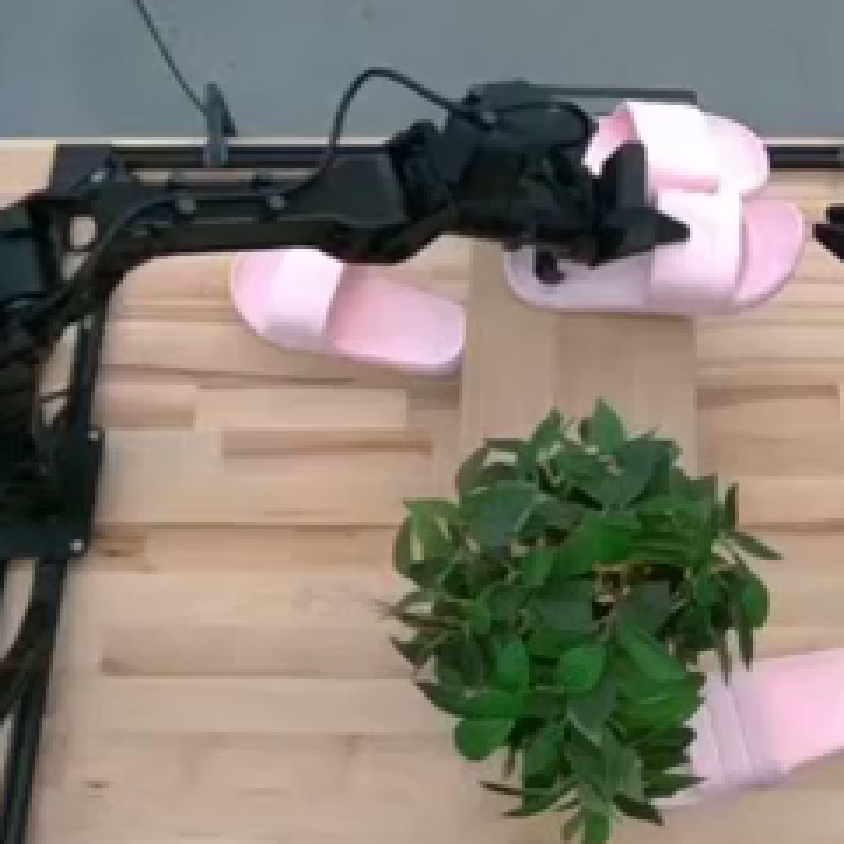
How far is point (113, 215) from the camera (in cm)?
70.0
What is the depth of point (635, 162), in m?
0.795
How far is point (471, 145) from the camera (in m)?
0.764
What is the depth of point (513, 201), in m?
0.831
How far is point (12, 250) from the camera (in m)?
0.710
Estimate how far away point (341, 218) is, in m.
0.771
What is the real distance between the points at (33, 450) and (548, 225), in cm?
45.1
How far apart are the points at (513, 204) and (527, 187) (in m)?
0.018
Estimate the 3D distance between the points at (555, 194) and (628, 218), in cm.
7.4
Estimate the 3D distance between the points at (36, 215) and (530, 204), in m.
0.343
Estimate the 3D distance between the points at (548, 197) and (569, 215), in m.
0.021
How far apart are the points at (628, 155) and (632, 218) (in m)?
0.045
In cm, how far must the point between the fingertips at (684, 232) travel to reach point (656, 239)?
3.7
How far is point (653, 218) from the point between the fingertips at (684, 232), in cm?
3.8
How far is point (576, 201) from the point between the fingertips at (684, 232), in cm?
10.8
